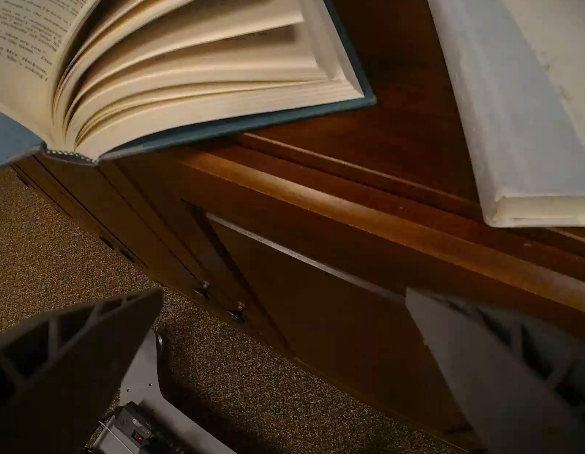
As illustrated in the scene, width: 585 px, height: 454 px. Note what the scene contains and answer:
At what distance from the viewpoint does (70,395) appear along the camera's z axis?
0.068m

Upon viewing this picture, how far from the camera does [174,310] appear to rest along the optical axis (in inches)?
38.58

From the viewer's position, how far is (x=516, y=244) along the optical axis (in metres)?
0.134

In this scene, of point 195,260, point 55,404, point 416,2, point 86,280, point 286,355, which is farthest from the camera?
point 86,280

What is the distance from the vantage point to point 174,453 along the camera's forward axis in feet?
2.187

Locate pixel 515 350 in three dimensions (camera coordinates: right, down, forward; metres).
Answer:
(0.046, 0.026, 0.070)

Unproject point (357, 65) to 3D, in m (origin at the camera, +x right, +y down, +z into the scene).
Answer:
(0.036, -0.089, 0.189)

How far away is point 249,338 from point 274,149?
2.618 ft

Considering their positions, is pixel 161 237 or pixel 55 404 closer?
pixel 55 404

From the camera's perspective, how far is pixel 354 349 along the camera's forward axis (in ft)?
1.226

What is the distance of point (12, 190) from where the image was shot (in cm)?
138.3

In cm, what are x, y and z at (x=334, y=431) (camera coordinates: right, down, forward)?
(9.2, 44.5, 76.5)

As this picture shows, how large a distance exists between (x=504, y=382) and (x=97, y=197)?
0.495 meters

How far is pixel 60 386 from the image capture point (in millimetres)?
65

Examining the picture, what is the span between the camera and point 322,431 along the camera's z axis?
76.9cm

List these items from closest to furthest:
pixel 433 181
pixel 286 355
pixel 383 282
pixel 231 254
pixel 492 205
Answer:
1. pixel 492 205
2. pixel 433 181
3. pixel 383 282
4. pixel 231 254
5. pixel 286 355

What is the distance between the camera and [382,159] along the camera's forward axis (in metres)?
0.158

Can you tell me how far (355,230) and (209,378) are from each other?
32.81 inches

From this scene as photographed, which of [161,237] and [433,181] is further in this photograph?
[161,237]

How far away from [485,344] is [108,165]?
1.020ft

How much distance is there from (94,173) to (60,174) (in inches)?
7.35

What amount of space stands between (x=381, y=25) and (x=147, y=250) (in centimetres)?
50.8

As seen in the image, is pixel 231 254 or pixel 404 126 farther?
pixel 231 254
